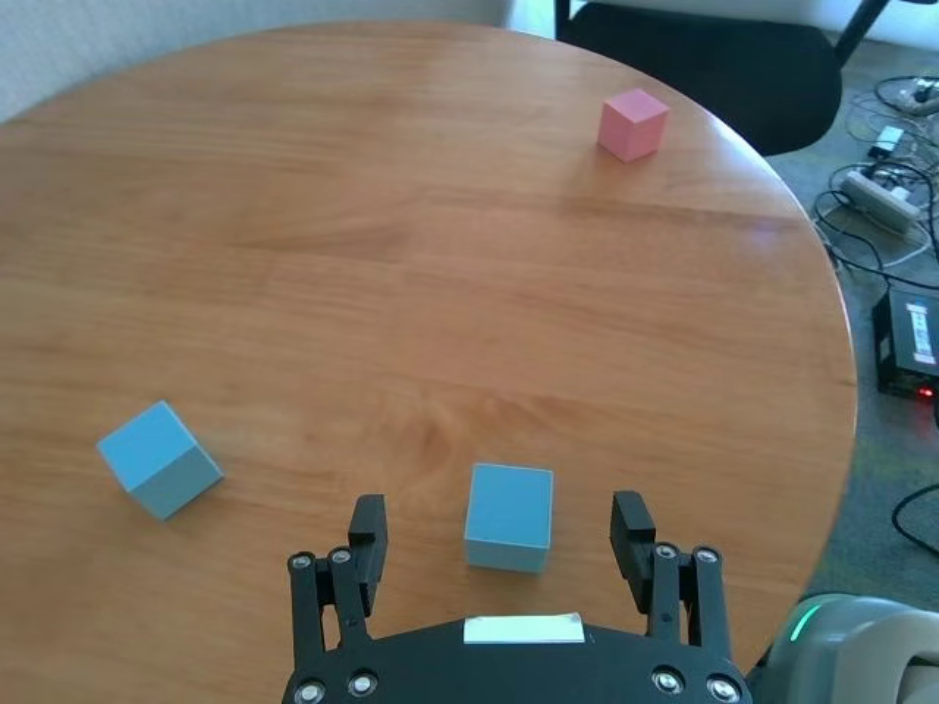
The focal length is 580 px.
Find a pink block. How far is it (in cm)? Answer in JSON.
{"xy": [634, 116], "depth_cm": 36.2}
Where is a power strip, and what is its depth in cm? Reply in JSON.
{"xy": [888, 209], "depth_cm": 138.8}
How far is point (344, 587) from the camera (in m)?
0.133
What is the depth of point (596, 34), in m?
1.229
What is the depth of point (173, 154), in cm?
40.5
